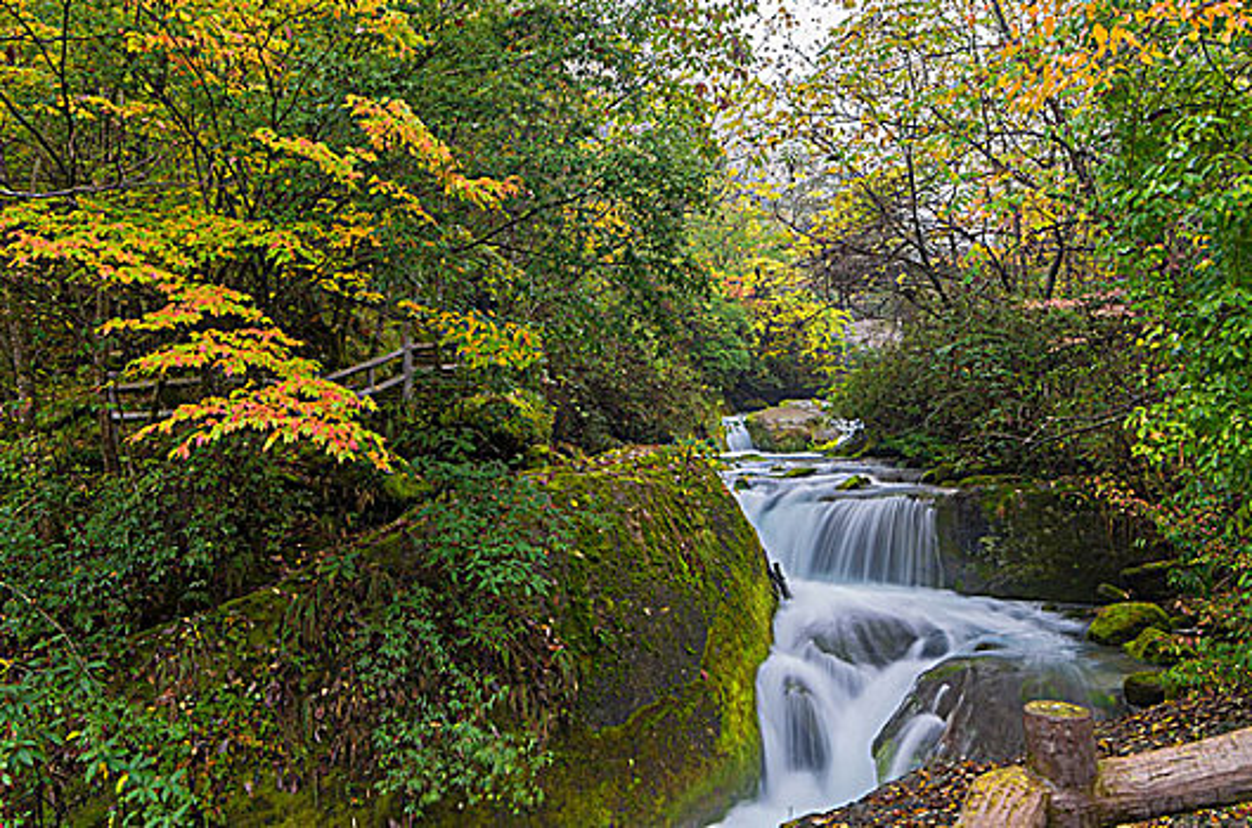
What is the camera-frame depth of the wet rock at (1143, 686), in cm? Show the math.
Edge pixels: (1122, 689), (1165, 689)
Actual size across the line of sight ≈ 32.0 cm
Size in pixels = 1165 - 1122 = 43 px
Focal length ≈ 670 px
Distance = focal length · actual size / size in pixels = 670 · 32.0 / 43 = 498.6 cm
